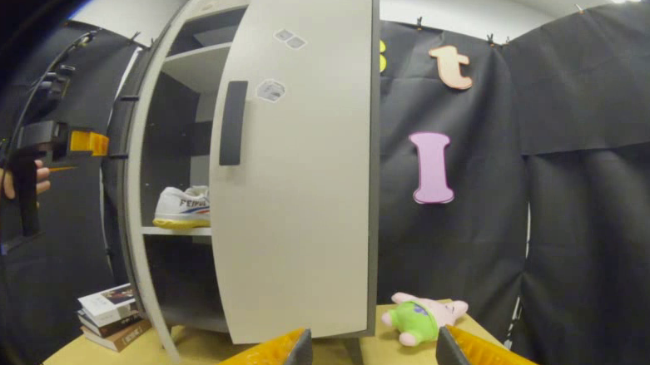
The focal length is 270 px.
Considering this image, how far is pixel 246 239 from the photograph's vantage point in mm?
392

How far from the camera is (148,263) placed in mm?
475

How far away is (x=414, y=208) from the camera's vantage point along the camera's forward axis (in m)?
0.929

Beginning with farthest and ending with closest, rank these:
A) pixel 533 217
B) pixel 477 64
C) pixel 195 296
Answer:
pixel 477 64
pixel 533 217
pixel 195 296

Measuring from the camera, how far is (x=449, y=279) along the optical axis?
0.902 m

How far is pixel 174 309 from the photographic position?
0.450m

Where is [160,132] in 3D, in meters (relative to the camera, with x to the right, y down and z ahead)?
(-0.416, -0.162, 0.569)

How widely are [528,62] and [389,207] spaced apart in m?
1.000

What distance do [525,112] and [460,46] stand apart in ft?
1.566

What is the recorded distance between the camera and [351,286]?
43.4 centimetres

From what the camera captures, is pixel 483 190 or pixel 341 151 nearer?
pixel 341 151

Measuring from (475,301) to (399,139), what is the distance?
2.730 ft

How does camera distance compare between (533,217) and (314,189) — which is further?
(533,217)

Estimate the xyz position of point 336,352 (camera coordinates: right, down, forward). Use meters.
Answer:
(0.012, 0.422, 0.478)

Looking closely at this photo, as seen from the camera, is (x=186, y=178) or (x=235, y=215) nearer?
(x=235, y=215)

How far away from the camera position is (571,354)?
0.463 metres

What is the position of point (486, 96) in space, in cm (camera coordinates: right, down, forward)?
(67.7, -46.9, 96.9)

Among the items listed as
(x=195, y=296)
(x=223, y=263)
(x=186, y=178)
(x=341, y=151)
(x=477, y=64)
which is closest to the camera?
(x=223, y=263)

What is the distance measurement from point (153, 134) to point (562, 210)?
4.354ft

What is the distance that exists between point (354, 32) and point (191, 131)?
1.820ft

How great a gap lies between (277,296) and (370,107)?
40.1cm

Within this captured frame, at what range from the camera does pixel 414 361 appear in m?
0.417

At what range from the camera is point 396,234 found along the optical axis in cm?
92.1
